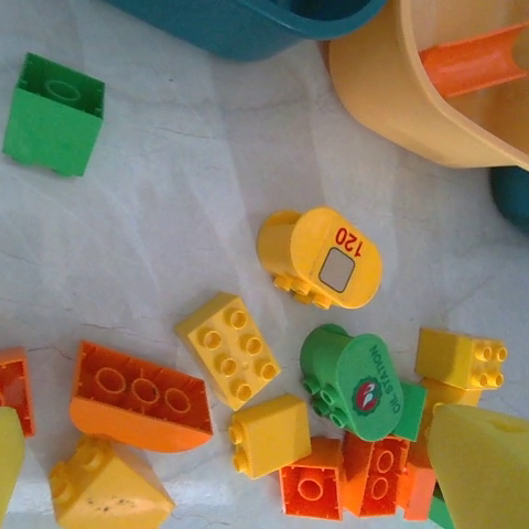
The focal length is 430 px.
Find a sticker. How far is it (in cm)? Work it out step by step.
Pixel: (366, 396)
Edges: (364, 415), (369, 377)
Size in pixels = √((369 - 364)² + (415 - 377)²) = 38 px
Actual size ≈ 2.1 cm
Distance from the camera = focal length · actual size / size in pixels = 430 · 2.1 / 38 = 23.8 cm
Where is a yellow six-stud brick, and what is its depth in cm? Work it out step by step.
Pixel: (230, 348)
Edges: (202, 306), (259, 390)
Size in pixels = √((259 - 202)² + (390 - 306)²) = 102 px
Actual size ≈ 5.0 cm
Distance from the camera = focal length · actual size / size in pixels = 430 · 5.0 / 102 = 21.1 cm
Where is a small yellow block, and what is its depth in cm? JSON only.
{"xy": [270, 434], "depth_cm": 22.5}
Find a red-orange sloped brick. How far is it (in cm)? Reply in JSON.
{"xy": [140, 398], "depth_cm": 19.1}
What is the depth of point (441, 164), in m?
0.294
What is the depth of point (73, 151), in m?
0.169
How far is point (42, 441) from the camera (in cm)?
18.9
